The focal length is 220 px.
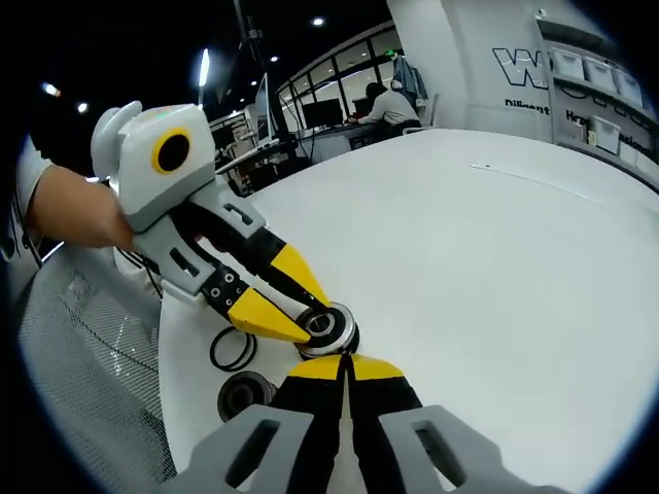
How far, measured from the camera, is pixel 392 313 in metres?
0.147

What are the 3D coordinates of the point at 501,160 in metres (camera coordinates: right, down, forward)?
(0.369, -0.210, 0.358)

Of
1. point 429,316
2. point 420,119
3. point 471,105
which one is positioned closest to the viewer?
point 429,316

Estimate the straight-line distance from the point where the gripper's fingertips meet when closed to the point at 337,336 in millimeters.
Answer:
13

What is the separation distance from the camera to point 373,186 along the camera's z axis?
364mm

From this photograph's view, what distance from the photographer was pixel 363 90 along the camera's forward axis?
116.06 inches

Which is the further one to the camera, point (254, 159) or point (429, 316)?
point (254, 159)

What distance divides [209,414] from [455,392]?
0.535ft

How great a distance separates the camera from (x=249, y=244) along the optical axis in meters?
0.135

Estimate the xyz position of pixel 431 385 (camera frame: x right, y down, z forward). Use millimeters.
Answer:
(51, 74, 96)

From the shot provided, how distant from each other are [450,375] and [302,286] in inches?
4.18

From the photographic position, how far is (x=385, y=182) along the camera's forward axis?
366 mm

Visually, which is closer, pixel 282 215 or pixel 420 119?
pixel 282 215

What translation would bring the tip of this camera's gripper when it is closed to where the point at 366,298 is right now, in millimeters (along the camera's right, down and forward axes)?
(17, -26, 39)

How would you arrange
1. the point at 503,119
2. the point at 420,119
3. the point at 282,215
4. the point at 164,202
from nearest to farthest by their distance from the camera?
the point at 164,202 < the point at 282,215 < the point at 503,119 < the point at 420,119

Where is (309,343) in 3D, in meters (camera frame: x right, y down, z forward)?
(-0.018, 0.056, 0.125)

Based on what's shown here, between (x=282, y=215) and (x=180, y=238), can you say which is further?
(x=282, y=215)

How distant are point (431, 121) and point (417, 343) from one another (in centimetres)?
228.3

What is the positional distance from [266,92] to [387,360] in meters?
0.765

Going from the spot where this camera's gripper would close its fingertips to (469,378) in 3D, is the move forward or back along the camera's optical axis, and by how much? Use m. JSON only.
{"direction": "back", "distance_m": 0.035}

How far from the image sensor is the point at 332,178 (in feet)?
1.544

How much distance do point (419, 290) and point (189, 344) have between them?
22.0 centimetres

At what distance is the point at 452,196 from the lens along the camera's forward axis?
267 mm

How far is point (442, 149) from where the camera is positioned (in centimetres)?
49.6

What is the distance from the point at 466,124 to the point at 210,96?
429.4 cm

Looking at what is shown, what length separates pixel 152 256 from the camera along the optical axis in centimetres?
9.8

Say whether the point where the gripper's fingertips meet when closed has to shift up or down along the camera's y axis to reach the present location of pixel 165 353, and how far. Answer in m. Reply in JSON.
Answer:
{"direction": "down", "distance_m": 0.048}
